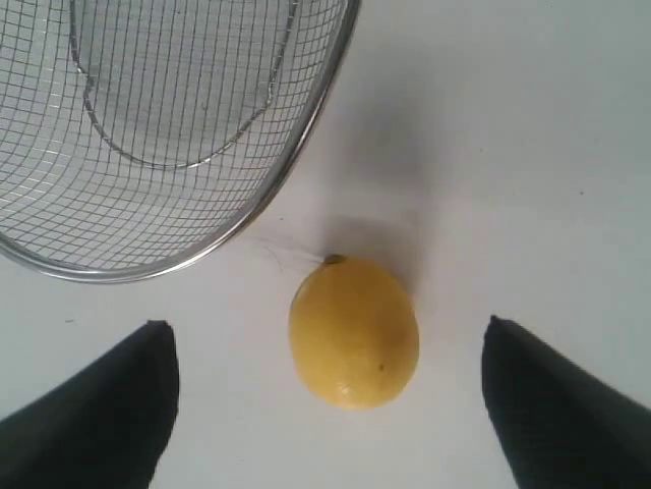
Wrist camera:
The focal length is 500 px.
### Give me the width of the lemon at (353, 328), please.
56 millimeters

